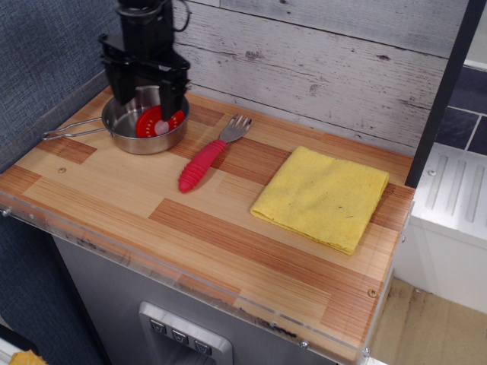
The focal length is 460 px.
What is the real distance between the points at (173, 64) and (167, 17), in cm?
4.5
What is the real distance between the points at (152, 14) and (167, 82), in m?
0.062
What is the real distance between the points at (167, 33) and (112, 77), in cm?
7.2
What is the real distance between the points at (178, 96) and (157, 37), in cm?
6.5
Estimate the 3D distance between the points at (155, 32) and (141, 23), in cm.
2.0
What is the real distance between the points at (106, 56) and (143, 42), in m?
0.059
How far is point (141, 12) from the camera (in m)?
0.401
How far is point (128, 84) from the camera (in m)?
0.486
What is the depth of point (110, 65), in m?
0.454
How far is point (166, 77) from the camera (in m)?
0.439
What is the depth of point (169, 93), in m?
0.441
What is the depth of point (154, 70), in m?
0.453
